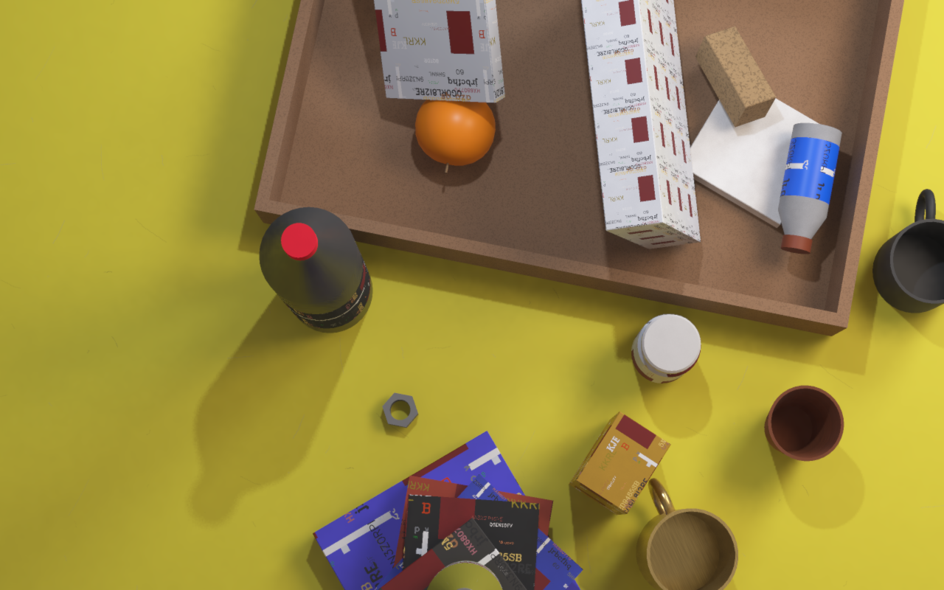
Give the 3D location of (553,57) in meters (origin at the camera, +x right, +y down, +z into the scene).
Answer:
(0.086, -0.250, 1.785)

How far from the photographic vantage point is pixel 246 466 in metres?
1.731

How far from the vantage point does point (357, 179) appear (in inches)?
69.62

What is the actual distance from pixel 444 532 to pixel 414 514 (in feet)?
0.110

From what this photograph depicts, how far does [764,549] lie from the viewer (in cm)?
171.7

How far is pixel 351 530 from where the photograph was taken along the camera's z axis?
5.531 feet

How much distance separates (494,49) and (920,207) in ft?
1.542

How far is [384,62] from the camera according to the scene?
5.628 ft

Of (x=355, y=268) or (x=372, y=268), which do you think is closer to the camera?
(x=355, y=268)

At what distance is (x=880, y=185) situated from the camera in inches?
69.61

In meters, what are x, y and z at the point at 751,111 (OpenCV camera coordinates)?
(0.282, -0.185, 1.713)

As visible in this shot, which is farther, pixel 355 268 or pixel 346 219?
pixel 346 219

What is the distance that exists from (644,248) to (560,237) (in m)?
0.087

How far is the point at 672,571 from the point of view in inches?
67.36

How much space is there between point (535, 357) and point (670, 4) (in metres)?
0.387

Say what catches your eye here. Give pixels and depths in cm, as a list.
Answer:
- nut (394, 400): 172.3 cm

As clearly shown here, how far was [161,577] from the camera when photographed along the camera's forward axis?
5.631 ft
